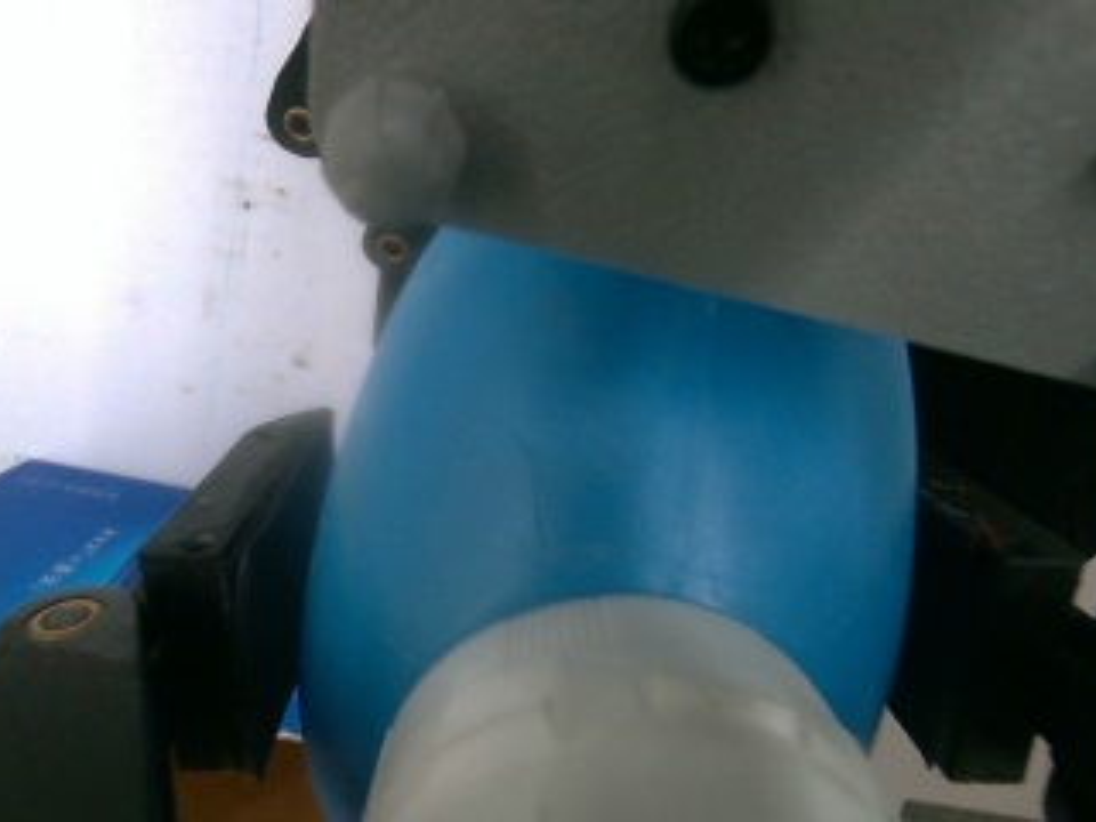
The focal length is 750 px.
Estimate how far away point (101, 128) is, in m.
0.33
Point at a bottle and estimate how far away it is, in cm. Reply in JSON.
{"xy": [621, 464], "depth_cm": 6.3}
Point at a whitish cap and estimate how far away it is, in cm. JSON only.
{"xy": [621, 720], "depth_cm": 5.0}
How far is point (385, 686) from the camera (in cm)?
6.9
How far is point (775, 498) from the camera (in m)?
0.07
